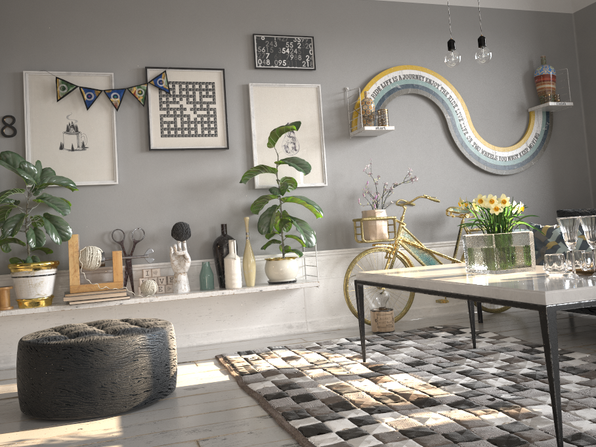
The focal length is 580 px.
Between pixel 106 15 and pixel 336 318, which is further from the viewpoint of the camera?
pixel 336 318

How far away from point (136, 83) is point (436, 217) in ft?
8.53

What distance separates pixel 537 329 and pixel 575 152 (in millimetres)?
2134

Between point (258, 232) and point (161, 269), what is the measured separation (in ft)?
2.47

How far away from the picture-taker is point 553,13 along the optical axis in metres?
5.30

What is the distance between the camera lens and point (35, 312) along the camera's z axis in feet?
11.7

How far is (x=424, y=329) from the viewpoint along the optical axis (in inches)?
160

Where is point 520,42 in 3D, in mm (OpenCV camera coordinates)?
(2005, -1630, 5171)

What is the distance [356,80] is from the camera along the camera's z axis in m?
4.64

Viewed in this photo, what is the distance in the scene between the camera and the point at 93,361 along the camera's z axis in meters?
2.50

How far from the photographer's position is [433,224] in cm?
481

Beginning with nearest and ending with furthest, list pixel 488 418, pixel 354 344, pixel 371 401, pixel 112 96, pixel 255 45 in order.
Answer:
pixel 488 418 < pixel 371 401 < pixel 354 344 < pixel 112 96 < pixel 255 45

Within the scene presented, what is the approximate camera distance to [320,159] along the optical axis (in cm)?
450

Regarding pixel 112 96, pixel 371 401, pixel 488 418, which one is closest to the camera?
pixel 488 418

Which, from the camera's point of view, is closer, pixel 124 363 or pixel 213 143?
pixel 124 363

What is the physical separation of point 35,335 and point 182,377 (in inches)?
32.6

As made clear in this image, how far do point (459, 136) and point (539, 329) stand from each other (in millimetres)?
1746

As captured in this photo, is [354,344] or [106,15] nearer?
[354,344]

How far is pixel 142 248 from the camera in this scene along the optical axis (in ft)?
13.4

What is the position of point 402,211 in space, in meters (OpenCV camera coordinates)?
(0.85, -0.10, 4.73)

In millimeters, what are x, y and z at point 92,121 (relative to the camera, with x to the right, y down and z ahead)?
(-1422, -709, 3971)

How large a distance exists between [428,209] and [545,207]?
1176mm

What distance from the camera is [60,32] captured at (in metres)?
3.94
